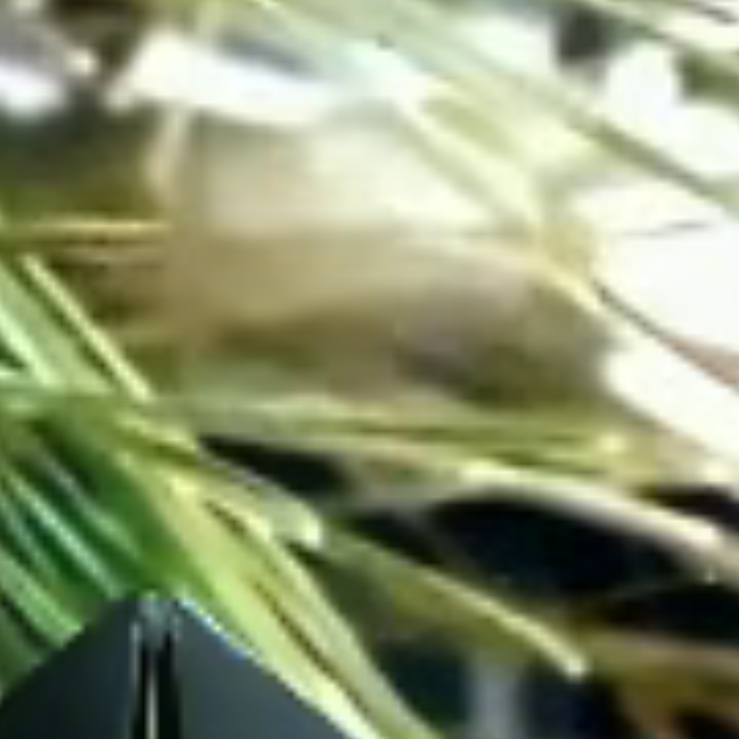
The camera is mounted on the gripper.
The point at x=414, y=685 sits 14 inches from the camera.
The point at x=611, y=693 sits 14 inches from the camera.
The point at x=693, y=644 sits 14 inches from the camera.
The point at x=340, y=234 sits 14 inches from the camera.
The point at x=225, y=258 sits 14 inches from the camera.
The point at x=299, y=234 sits 14 inches from the camera.
